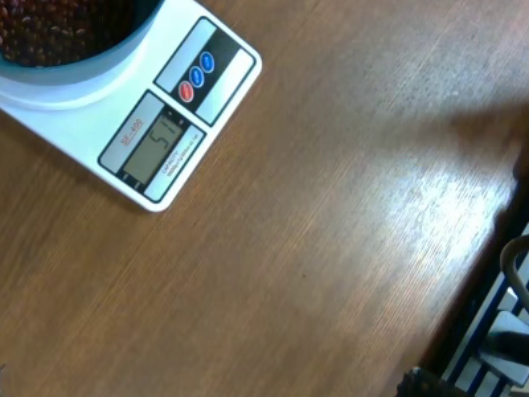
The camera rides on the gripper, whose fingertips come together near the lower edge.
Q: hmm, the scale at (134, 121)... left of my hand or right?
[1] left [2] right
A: [1]
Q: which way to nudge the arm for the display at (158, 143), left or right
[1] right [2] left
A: [2]
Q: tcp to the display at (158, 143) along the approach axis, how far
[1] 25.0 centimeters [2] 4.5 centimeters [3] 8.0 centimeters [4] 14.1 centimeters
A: [1]
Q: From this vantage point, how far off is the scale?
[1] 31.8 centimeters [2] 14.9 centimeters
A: [1]
